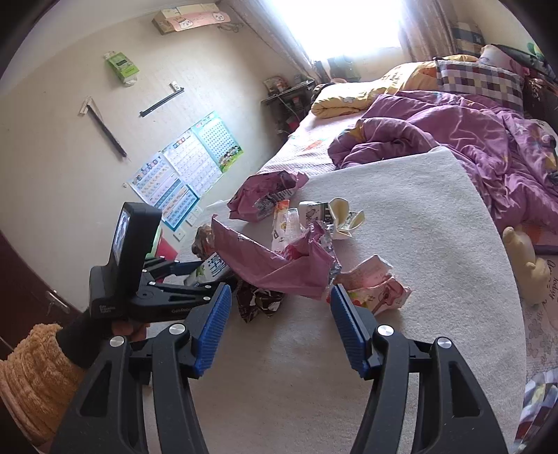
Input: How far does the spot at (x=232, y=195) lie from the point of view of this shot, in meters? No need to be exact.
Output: About 2.17 meters
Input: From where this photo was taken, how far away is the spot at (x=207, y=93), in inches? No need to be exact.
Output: About 71 inches
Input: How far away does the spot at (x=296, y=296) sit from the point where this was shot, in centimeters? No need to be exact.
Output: About 23 centimeters
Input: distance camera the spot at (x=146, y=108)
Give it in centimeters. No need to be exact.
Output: About 132 centimeters
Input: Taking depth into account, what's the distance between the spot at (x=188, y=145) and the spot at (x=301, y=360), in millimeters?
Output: About 1990 millimeters
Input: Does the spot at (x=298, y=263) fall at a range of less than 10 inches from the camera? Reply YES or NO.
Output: YES
